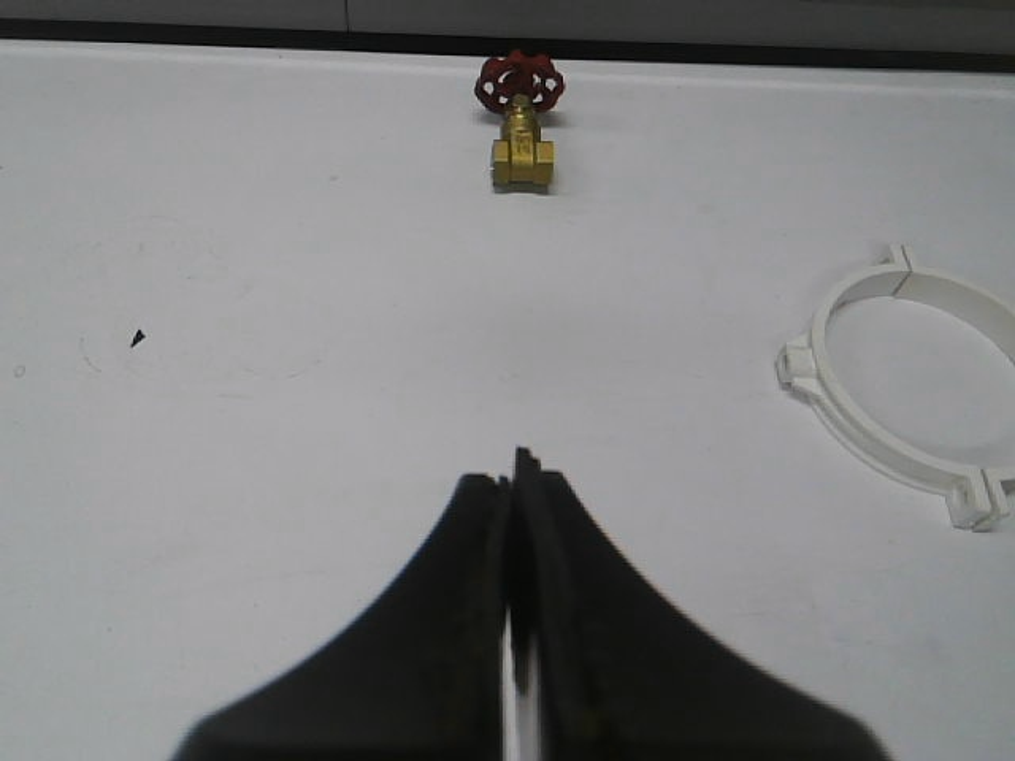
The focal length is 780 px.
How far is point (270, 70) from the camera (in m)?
0.496
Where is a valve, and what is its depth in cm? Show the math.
Position in the image: (519, 86)
Edges: (519, 51), (519, 181)
Span in pixels = 181 − 51 = 130 px
True span ≈ 7.4 cm
Distance = focal length × true span ÷ span in pixels = 780 × 7.4 ÷ 130 = 44.4 cm
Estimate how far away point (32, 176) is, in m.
0.428
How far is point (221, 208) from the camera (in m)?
0.424
